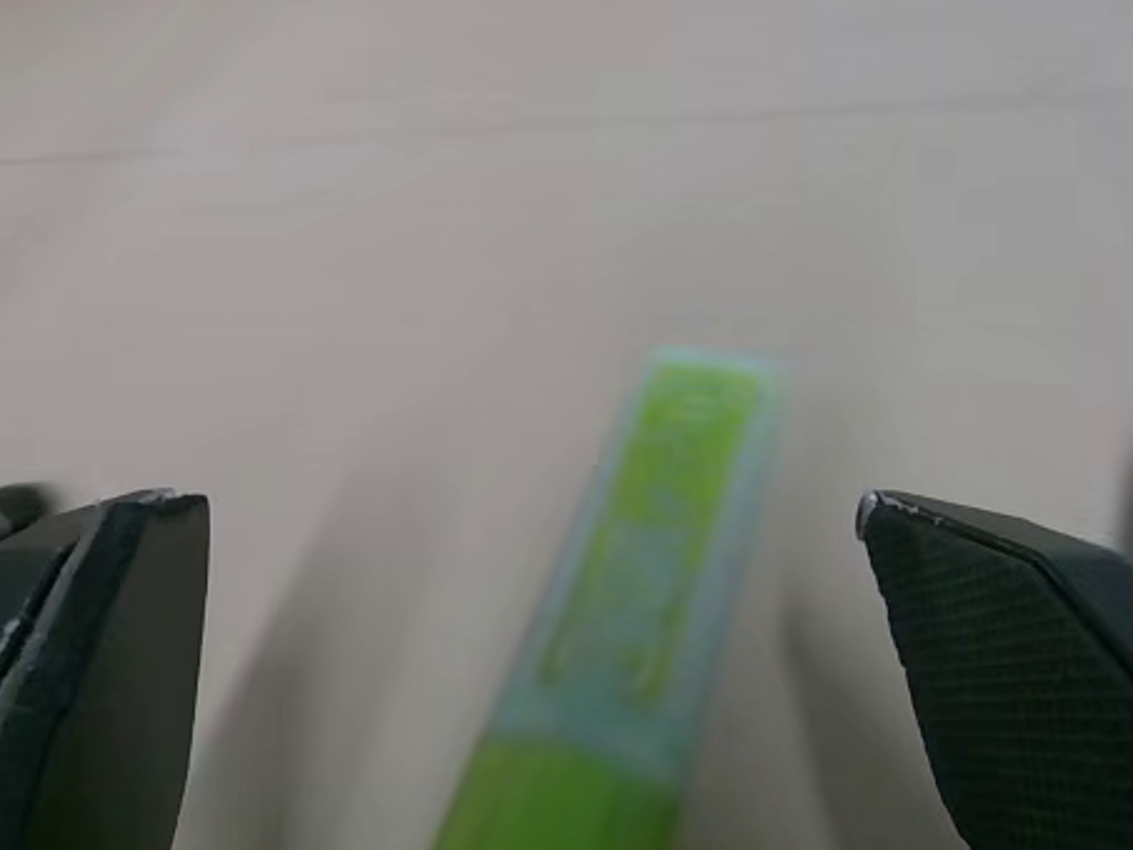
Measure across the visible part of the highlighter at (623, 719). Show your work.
Actual size ≈ 2.4 cm
Opposite edges: (510, 671), (689, 748)
Size in pixels = sqrt((689 - 510)^2 + (748 - 671)^2) = 195 px
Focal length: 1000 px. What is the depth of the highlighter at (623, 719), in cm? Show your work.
Depth = focal length * actual size / size in pixels = 1000 * 2.4 / 195 = 12.3 cm
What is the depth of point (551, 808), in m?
0.111
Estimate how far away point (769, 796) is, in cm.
11.6
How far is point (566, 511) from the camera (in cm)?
15.5
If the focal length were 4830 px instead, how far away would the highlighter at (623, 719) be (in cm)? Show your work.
Depth = focal length * actual size / size in pixels = 4830 * 2.4 / 195 = 59.4 cm
